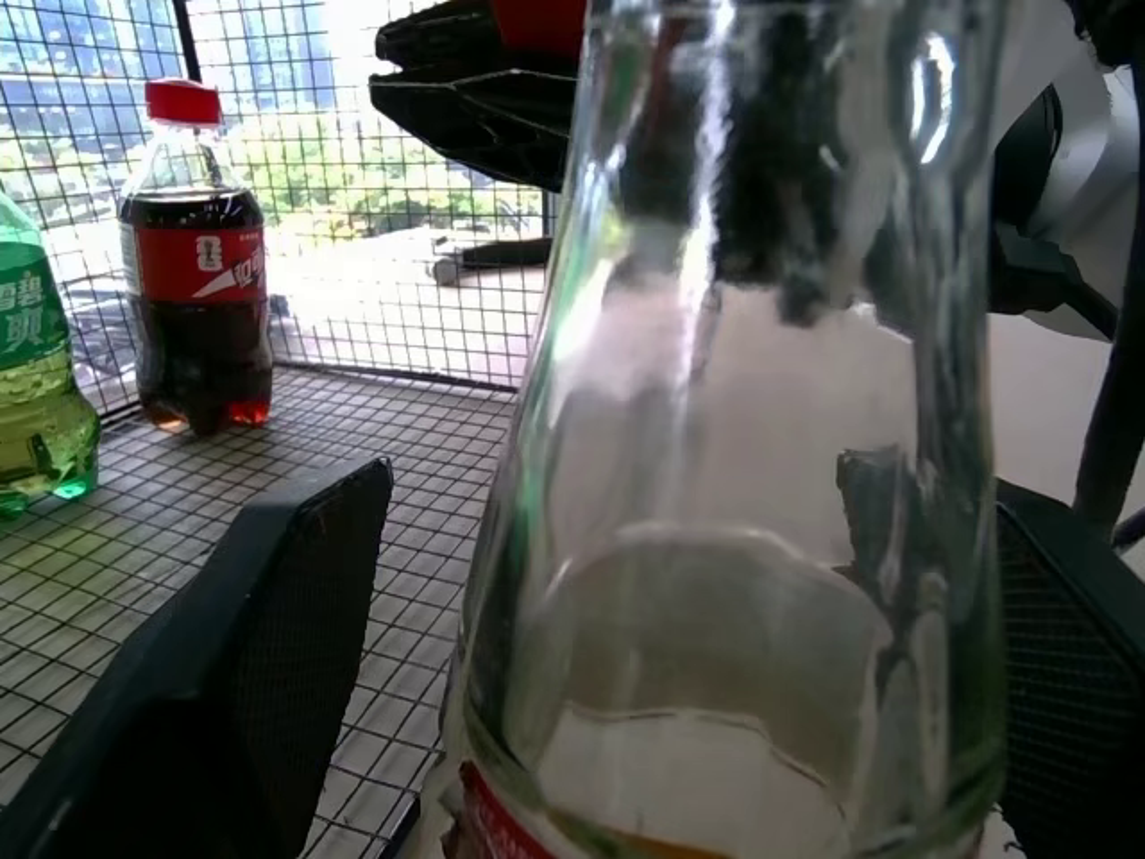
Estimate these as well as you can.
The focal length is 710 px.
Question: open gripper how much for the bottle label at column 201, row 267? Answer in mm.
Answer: About 33 millimeters

